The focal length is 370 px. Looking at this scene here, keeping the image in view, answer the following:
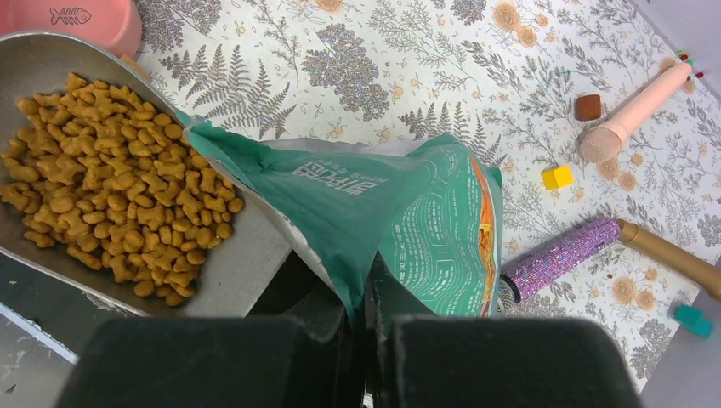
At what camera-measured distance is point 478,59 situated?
502mm

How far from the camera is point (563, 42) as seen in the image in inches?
21.07

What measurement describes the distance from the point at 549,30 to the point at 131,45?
0.54 m

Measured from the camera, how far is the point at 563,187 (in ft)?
1.70

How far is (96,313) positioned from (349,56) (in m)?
0.41

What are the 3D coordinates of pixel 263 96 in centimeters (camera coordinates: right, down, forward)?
(-11.9, -13.3, 43.6)

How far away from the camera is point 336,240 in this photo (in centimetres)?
10.6

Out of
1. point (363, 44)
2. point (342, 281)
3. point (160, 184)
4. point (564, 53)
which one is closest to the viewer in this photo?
point (342, 281)

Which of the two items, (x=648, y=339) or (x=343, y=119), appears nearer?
(x=343, y=119)

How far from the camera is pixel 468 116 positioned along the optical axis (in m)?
0.49

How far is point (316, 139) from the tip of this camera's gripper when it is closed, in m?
0.32

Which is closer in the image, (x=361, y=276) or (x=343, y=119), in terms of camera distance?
(x=361, y=276)

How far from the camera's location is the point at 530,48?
52.2 cm

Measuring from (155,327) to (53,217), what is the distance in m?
0.14

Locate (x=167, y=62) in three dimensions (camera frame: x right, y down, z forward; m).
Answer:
(-0.223, -0.166, 0.415)

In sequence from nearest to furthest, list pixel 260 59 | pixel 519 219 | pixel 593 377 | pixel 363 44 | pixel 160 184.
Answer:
pixel 593 377
pixel 160 184
pixel 260 59
pixel 363 44
pixel 519 219

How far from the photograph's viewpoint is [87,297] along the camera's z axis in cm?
38.0

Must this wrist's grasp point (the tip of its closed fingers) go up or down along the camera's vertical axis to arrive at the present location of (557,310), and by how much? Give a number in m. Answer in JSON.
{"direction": "down", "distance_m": 0.123}

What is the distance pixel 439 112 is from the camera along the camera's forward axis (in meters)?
0.48

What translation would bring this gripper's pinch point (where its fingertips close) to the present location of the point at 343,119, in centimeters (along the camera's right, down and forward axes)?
(-2.4, -12.8, 30.6)

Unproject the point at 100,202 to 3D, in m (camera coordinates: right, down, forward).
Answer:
(-0.101, -0.002, 0.140)

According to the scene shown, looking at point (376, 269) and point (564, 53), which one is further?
point (564, 53)

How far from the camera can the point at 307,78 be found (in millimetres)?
448

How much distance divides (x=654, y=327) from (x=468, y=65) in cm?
47.2

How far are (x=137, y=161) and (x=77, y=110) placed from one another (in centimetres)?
3.1

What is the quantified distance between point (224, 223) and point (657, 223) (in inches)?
25.43

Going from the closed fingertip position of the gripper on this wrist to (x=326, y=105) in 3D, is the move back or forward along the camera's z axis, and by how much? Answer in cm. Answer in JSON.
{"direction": "forward", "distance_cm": 30.2}
